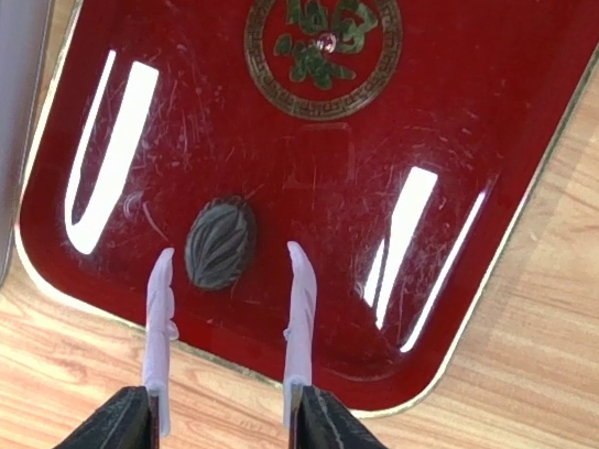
[request] Report the depth value at the glossy red tray. Reply in plain English.
[reply] In camera coordinates, the glossy red tray has a depth of 10 inches.
[request] Quick check: the dark oval chocolate at pixel (x=218, y=251) wider than 0.41 inches?
[reply] Yes.
